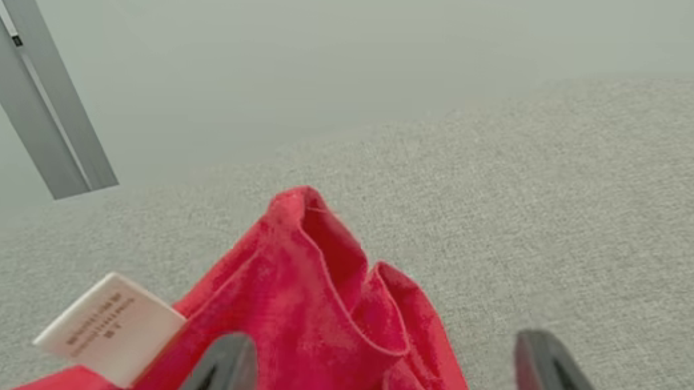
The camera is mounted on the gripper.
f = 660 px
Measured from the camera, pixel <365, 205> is 0.337 m away.
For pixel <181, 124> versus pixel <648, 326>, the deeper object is pixel <181, 124>.
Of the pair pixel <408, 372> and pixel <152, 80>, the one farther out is pixel <152, 80>.
